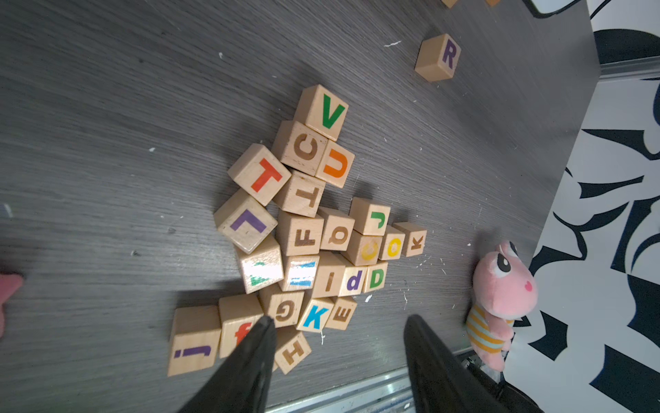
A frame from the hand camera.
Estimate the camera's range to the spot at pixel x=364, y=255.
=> 227mm
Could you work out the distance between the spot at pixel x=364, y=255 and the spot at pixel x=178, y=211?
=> 160mm
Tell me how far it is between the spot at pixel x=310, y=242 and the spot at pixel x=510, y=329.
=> 440mm
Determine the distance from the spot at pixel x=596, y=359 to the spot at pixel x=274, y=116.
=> 902mm
